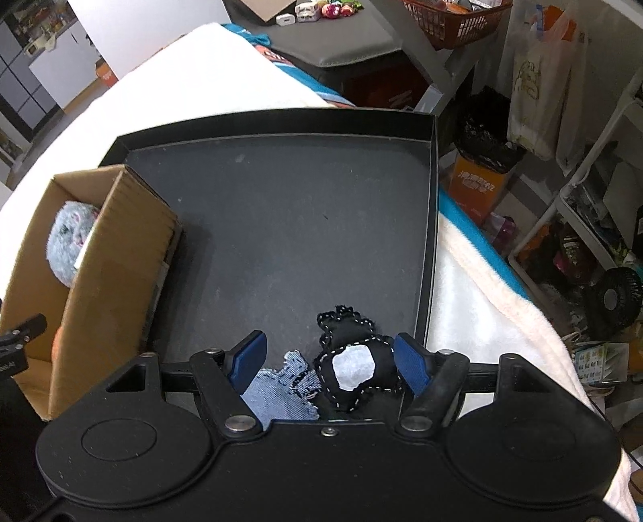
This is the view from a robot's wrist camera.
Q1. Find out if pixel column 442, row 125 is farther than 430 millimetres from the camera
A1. Yes

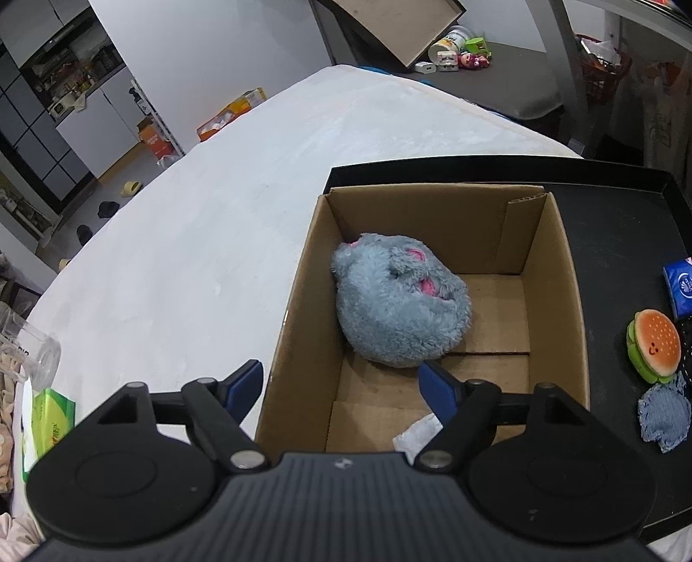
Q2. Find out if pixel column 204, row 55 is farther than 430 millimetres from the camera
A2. Yes

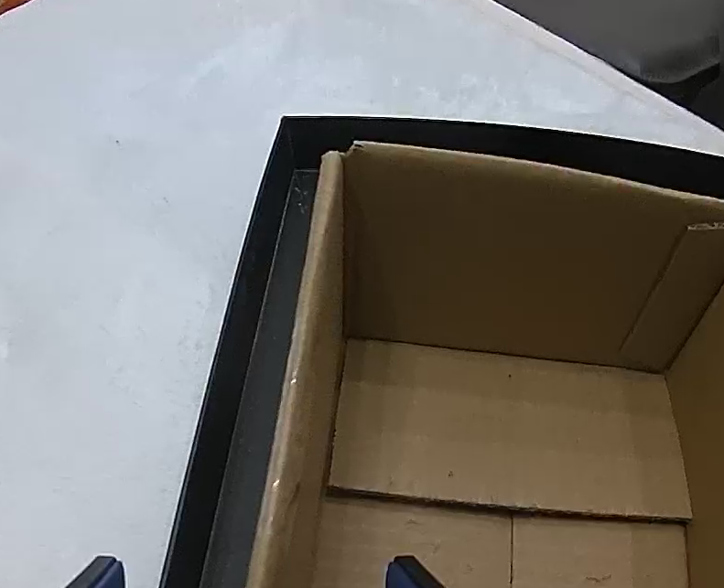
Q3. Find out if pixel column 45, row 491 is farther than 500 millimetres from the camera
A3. No

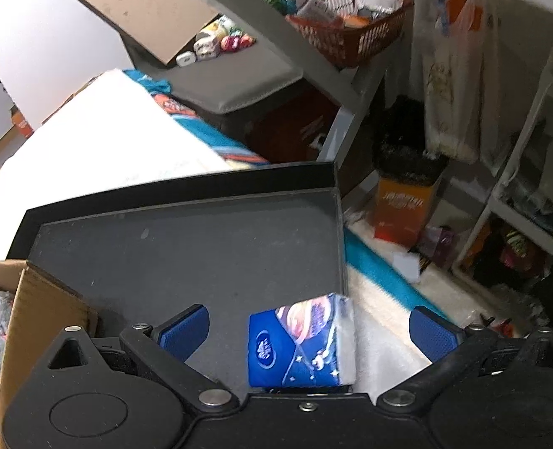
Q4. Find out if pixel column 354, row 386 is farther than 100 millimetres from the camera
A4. Yes

